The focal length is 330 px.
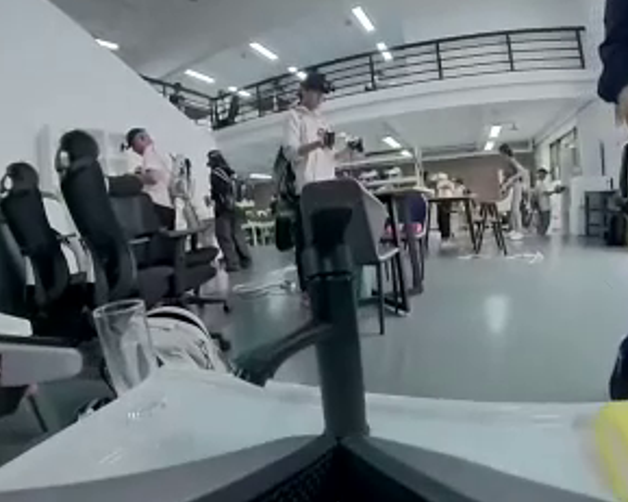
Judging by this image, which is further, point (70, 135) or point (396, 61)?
point (396, 61)

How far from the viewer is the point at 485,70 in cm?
485.3

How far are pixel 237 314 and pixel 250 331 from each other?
43.0 cm

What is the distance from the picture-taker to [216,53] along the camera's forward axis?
23.031 feet

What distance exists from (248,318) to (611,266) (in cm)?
333.0

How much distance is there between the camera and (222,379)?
406 mm

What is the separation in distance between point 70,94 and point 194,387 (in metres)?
4.07

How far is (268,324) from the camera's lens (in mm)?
2058

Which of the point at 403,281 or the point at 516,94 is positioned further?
the point at 516,94

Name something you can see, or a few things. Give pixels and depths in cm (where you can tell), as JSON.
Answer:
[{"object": "faucet", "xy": [337, 300], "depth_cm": 25.7}, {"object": "cup", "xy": [122, 342]}]

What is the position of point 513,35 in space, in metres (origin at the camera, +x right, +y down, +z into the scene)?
(3.325, -3.766, 4.515)

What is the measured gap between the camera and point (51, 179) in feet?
9.21

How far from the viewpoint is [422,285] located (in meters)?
2.36

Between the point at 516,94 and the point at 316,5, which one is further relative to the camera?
the point at 316,5

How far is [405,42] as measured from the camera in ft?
17.82

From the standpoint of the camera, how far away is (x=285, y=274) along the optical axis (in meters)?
3.63

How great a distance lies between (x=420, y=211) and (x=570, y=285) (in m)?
1.34

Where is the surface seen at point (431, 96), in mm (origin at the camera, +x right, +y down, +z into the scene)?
(1961, -2670, 5152)
